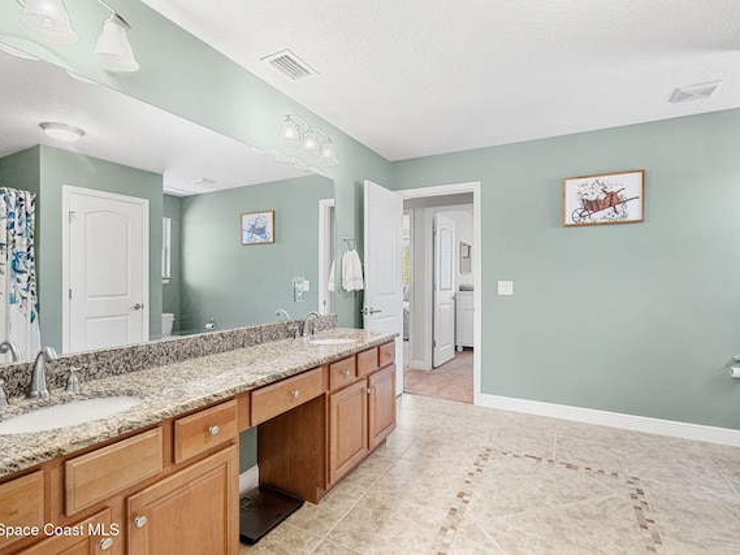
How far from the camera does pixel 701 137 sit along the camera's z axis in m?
3.01

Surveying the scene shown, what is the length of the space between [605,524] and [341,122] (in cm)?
299

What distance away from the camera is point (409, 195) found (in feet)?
13.7

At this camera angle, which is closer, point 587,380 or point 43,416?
point 43,416

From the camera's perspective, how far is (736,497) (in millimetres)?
2261

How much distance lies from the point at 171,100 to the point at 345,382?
1682 mm

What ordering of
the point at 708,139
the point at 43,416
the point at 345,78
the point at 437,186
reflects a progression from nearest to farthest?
the point at 43,416 → the point at 345,78 → the point at 708,139 → the point at 437,186

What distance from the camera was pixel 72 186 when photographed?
158cm

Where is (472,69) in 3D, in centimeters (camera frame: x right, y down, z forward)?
(59, -121, 241)

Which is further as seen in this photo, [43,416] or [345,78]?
[345,78]

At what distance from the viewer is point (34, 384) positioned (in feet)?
4.52

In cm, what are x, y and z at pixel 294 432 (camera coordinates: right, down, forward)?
(-41, 84, 223)

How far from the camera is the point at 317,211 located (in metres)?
2.99

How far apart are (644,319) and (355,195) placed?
245 centimetres

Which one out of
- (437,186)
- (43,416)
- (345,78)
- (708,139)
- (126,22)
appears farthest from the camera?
(437,186)

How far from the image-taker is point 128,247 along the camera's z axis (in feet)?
5.85

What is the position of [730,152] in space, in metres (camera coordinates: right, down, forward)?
(2.50, -0.87, 2.94)

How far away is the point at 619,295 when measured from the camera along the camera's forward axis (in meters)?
3.26

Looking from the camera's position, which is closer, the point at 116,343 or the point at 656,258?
the point at 116,343

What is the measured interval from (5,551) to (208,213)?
1.60m

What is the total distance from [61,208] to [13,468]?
100 centimetres

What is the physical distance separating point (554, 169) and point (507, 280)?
1.00m

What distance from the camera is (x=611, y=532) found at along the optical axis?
6.41 feet
